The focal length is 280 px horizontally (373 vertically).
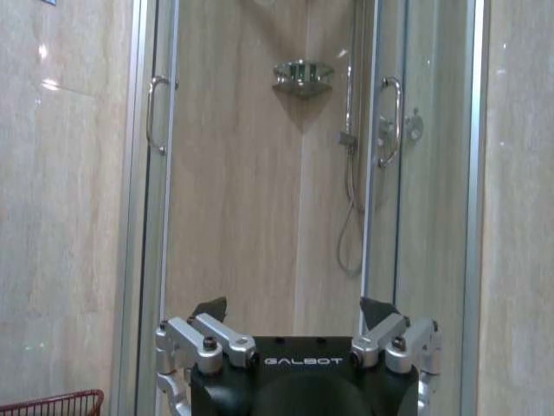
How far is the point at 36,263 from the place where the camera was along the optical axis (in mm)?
931

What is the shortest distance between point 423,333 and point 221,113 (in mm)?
1256

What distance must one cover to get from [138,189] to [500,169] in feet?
3.812

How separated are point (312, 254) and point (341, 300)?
239 mm

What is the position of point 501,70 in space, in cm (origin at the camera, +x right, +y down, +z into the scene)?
(63.0, -30.0, 79.0)

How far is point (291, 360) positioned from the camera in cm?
13.0

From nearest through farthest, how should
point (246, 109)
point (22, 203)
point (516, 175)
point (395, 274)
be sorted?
point (395, 274) → point (516, 175) → point (22, 203) → point (246, 109)

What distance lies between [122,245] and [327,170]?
2.959 feet

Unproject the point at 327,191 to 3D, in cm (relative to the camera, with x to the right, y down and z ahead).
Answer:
(23.6, -7.4, 134.2)

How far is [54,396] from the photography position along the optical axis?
37.83 inches

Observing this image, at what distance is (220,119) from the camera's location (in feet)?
4.236

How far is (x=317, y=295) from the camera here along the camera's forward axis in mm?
1334

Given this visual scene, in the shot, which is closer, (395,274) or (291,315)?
(395,274)

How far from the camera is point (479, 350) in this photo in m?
0.818

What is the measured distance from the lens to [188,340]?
0.481 feet

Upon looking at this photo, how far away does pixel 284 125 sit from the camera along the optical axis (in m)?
1.471

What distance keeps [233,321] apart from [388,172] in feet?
3.050

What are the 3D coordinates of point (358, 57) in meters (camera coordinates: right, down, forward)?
(0.351, -0.504, 1.221)

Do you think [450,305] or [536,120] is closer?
[536,120]

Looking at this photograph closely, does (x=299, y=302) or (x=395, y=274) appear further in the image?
(x=299, y=302)

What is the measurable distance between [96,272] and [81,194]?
8.44 inches

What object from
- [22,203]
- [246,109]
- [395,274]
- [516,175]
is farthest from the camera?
[246,109]

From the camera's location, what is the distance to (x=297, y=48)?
4.967ft
